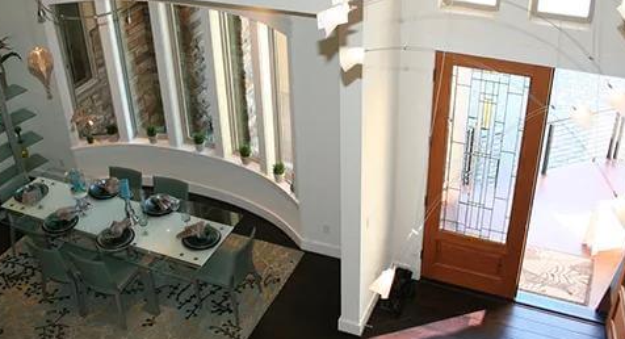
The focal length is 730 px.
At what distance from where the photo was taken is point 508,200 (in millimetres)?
7456

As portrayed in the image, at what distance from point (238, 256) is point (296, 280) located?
117 cm

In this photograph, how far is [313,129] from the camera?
312 inches

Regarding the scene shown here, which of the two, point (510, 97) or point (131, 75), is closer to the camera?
point (510, 97)

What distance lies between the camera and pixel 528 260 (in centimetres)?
863

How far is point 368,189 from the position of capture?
6780 millimetres

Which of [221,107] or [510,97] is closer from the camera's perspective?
[510,97]

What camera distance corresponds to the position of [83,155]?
10.0 m

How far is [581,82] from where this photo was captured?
9221 millimetres

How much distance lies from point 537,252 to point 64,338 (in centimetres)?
545

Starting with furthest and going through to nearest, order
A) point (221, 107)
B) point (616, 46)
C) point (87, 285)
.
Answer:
point (221, 107) > point (87, 285) > point (616, 46)

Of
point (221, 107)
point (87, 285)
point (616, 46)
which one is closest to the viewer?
point (616, 46)

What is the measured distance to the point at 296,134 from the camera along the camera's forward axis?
26.5ft

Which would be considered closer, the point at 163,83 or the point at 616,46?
the point at 616,46

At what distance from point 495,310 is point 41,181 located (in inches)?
211

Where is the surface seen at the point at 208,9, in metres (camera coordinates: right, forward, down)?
(-1.18, 8.30, -1.80)

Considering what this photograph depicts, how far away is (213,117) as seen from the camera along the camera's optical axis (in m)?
9.10

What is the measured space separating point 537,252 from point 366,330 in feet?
8.28

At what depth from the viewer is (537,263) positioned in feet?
28.2

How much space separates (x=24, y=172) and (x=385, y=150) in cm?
514

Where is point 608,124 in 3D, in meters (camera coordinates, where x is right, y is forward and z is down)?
(4.28, 10.61, -0.65)

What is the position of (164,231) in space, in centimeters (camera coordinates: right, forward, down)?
(-154, 764, 65)

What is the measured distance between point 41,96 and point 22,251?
82.4 inches
